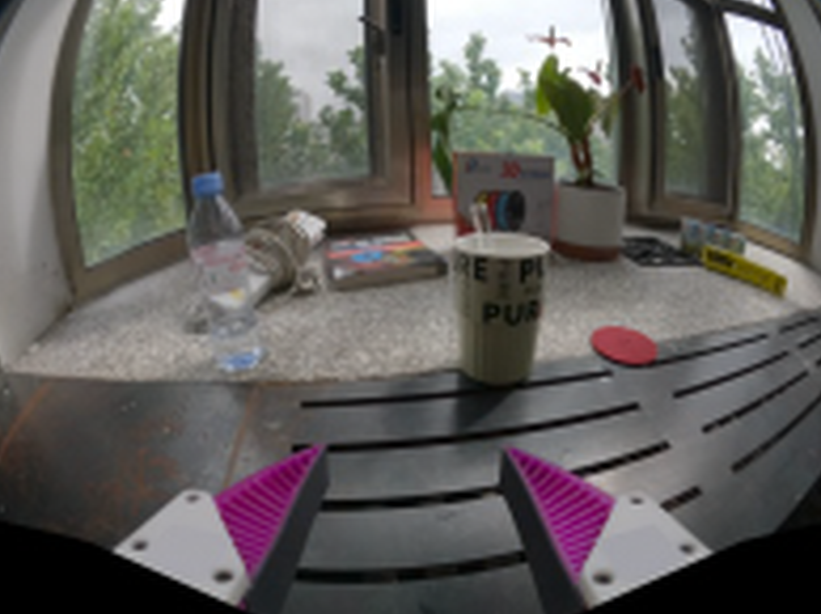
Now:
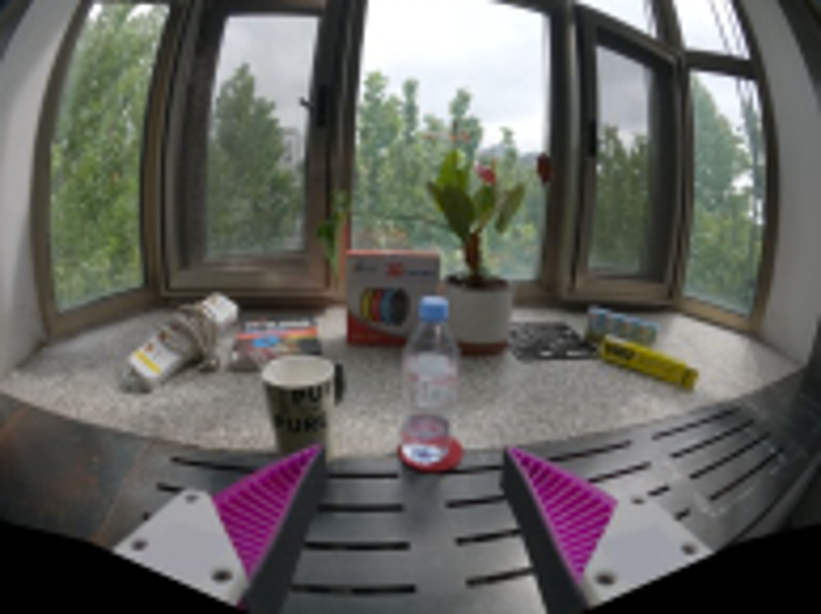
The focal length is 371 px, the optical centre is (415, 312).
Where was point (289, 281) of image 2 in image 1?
[369, 202]
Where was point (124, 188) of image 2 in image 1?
[161, 122]
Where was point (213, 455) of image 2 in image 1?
[364, 386]
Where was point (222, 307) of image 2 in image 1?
[307, 222]
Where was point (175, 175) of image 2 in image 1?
[224, 99]
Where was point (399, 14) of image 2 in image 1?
out of view
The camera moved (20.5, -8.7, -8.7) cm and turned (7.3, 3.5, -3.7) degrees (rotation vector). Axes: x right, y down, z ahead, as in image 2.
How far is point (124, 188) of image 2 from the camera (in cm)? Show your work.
In image 1: (161, 122)
Lens distortion: too large to triangulate
Depth by eye ≈ 85.0 cm
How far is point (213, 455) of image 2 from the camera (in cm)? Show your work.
In image 1: (364, 386)
Lens distortion: too large to triangulate
Depth by eye ≈ 43.2 cm
